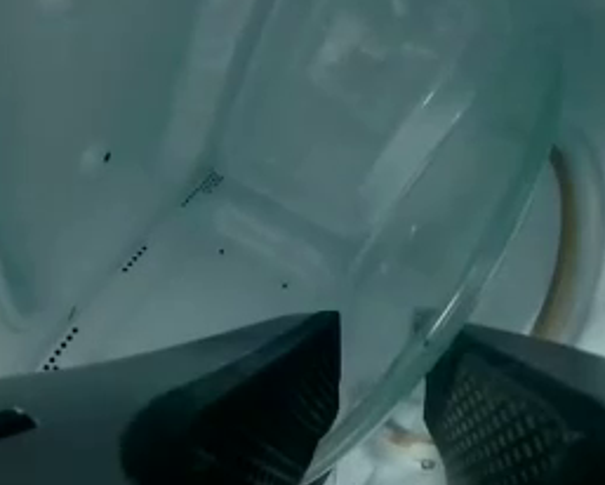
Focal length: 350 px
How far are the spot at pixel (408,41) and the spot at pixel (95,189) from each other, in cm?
21.9

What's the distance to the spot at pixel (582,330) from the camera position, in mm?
88

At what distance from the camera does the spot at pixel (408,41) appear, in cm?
20.1

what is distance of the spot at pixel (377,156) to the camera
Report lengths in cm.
28.1

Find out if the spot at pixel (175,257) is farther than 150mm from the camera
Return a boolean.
true

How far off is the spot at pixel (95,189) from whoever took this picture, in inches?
8.0

